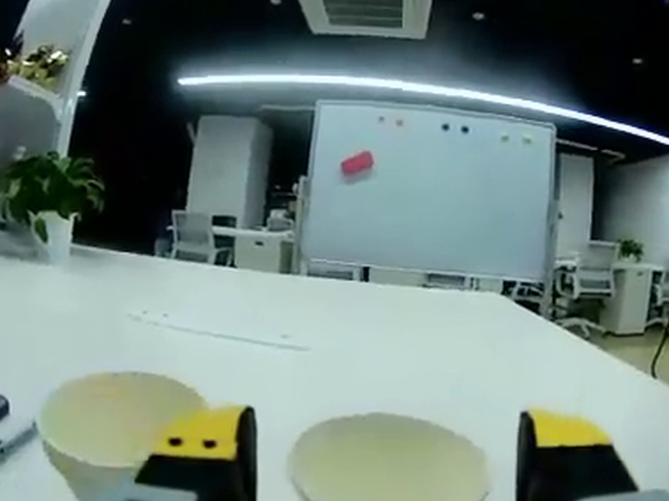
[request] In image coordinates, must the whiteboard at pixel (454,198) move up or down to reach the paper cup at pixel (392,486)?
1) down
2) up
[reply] 1
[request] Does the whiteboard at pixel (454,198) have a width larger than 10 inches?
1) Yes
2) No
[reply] 1
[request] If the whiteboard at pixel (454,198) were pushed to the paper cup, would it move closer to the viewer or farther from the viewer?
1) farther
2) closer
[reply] 2
